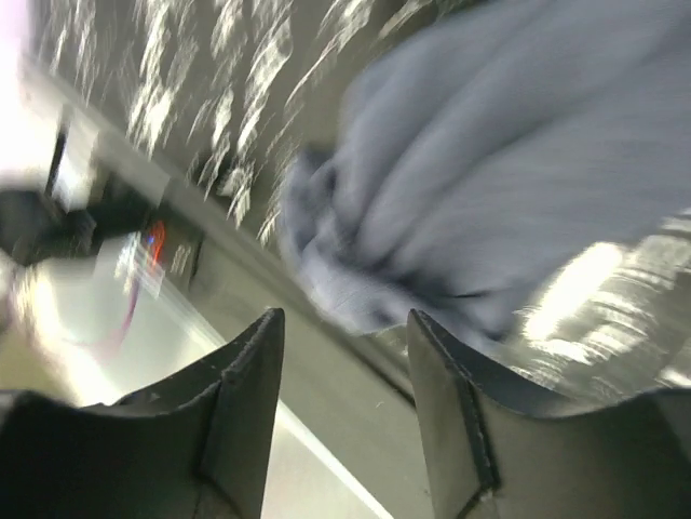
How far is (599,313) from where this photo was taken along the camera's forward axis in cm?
23.0

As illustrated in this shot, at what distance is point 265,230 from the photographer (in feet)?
1.216

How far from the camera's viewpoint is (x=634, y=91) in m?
0.193

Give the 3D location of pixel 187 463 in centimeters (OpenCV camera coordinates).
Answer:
(-2.4, 2.9, 6.2)

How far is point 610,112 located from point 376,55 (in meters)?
0.137

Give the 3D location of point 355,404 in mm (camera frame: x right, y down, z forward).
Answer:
(5, 121, 364)

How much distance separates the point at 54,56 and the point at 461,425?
62.5 centimetres

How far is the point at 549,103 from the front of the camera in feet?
0.704

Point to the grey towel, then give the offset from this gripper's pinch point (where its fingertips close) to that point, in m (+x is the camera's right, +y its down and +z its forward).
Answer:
[507,195], offset (0.092, -0.059, 0.091)

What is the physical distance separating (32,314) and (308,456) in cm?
74.6

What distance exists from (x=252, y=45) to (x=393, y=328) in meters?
0.239

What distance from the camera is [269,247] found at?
0.373m

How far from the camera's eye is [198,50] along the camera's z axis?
1.160 feet

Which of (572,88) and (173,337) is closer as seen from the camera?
(572,88)

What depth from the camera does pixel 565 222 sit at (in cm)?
22.7

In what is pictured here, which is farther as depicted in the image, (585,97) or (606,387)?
(606,387)

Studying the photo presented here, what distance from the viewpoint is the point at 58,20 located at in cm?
46.7

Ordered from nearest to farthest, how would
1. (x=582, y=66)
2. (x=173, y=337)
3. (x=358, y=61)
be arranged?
(x=582, y=66) < (x=358, y=61) < (x=173, y=337)
